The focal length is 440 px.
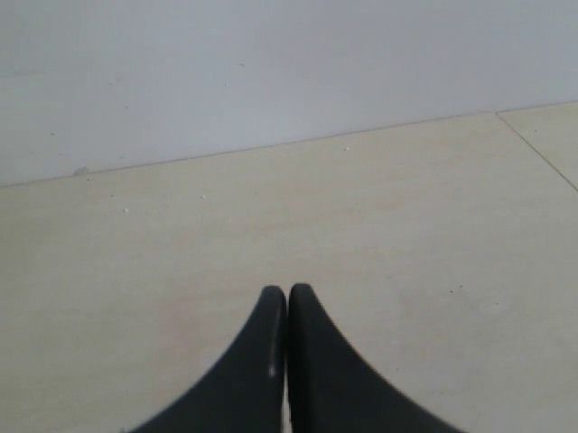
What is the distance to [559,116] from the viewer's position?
65.5cm

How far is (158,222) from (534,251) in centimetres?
42.0

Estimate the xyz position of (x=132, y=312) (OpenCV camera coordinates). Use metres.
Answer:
(-0.154, 0.113, 0.445)

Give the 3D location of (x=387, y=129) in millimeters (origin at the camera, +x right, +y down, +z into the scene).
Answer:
(150, -105, 668)

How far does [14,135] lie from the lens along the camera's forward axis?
57.5 centimetres

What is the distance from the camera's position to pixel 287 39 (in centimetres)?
54.7

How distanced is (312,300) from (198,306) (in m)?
0.362

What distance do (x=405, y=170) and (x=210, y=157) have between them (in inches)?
10.87

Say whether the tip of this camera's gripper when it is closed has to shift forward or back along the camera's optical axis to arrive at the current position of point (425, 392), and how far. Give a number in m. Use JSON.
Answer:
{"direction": "forward", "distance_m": 0.236}

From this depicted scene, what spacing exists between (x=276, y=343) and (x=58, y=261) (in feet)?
1.632

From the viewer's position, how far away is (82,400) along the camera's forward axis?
1.242ft

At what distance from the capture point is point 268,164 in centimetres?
62.3

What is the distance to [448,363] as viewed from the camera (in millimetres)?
374

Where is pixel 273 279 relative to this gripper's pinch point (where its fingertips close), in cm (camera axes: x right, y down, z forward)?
(-1.4, 5.1, 34.1)

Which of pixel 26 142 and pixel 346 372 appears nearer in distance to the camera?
pixel 346 372

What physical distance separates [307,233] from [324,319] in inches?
16.26

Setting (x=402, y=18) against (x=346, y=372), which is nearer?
(x=346, y=372)

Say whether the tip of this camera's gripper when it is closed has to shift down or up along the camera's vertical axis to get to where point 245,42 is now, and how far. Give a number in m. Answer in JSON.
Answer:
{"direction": "up", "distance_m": 0.222}

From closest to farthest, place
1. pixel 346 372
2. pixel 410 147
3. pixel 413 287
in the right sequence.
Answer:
pixel 346 372, pixel 413 287, pixel 410 147

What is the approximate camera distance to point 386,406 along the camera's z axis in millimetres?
66

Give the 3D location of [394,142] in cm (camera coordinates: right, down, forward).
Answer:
(15.3, -8.2, 63.9)

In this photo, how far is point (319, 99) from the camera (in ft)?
2.003

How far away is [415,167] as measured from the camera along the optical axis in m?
0.589

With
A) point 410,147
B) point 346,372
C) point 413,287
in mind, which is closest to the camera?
point 346,372

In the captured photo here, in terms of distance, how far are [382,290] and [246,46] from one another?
1.079 feet

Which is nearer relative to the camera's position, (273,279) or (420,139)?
(273,279)

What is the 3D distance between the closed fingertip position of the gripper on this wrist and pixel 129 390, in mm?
321
